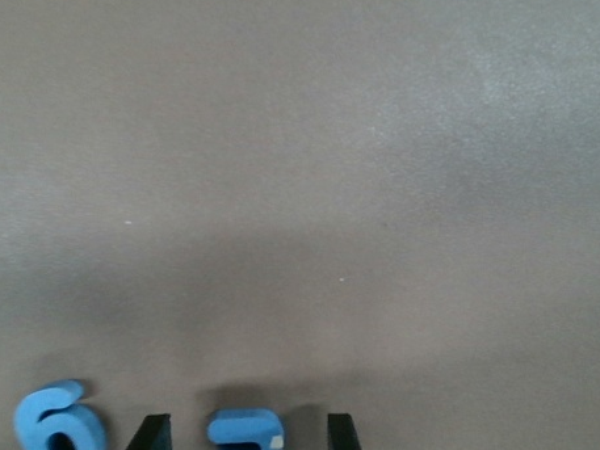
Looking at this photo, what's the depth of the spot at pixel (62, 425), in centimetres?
about 15.9 cm
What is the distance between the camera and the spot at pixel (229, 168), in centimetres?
about 16.1 cm
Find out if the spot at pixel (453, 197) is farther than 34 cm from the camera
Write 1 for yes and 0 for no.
0
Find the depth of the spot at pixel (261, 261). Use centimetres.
about 16.3 cm
